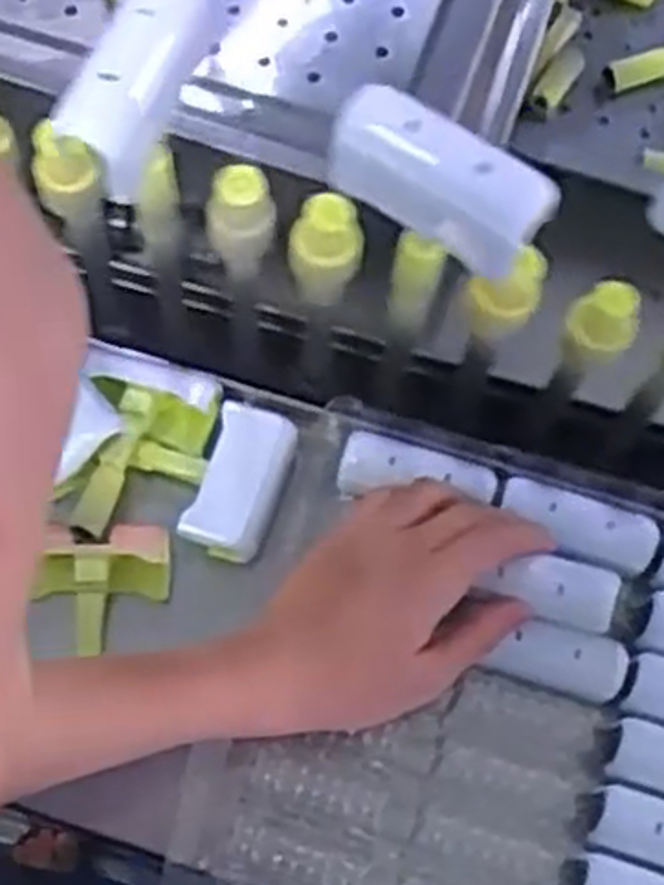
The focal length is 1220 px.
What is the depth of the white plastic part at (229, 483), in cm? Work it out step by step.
Endpoints: (268, 410), (212, 557)
Actual span: about 8.0 cm
Apparent span = sqrt((268 - 212)^2 + (557 - 410)^2) = 157 px
Distance from the camera = focal length * actual span / apparent span = 1220 * 8.0 / 157 = 62.2 cm
